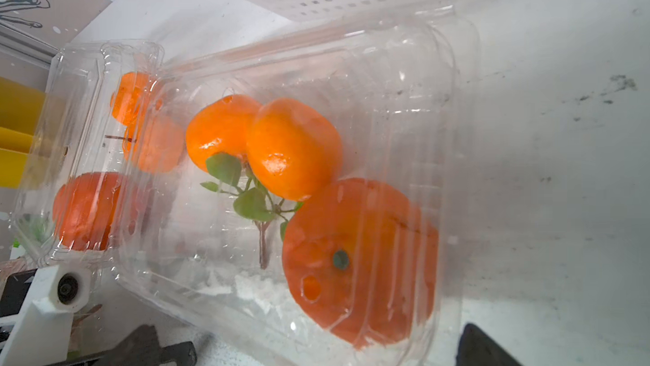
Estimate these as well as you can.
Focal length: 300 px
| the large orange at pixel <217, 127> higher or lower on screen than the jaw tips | Higher |
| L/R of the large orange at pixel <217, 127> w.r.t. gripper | Left |
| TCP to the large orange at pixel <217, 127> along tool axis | 11.9 cm |
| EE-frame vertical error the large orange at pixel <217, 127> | Up by 2.4 cm |
